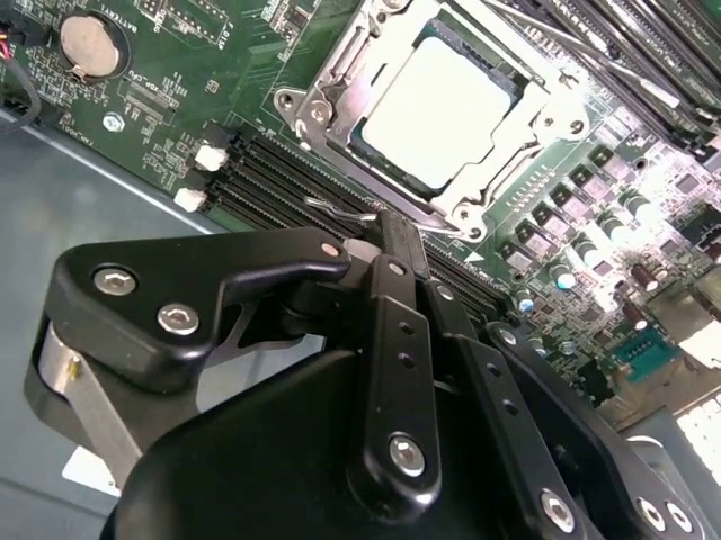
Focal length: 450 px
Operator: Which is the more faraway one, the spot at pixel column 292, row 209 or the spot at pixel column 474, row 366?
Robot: The spot at pixel column 292, row 209
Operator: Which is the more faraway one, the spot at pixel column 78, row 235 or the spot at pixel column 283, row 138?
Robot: The spot at pixel column 283, row 138
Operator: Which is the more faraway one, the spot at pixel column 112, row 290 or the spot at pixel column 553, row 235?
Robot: The spot at pixel column 553, row 235
